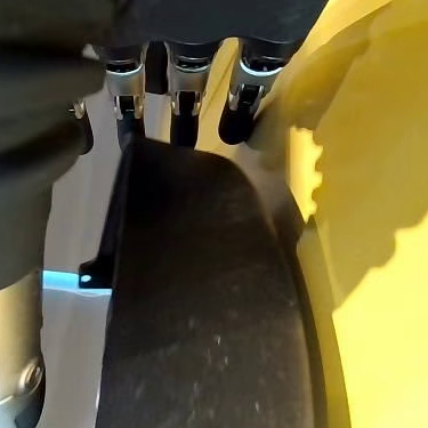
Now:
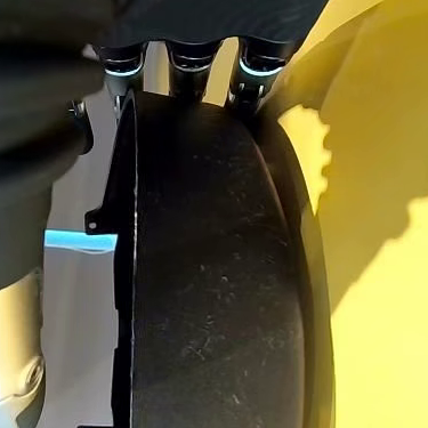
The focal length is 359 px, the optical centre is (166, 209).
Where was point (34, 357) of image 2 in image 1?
on the gripper
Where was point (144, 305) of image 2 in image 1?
on the gripper
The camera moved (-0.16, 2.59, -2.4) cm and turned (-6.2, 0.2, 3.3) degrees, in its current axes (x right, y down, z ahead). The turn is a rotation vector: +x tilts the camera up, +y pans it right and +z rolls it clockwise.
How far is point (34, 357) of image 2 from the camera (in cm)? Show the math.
Match in image 1: it moves with the camera, so can't triangulate
Estimated depth ≈ 9.3 cm
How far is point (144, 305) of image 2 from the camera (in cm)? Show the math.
Match in image 1: it moves with the camera, so can't triangulate
Estimated depth ≈ 8.8 cm
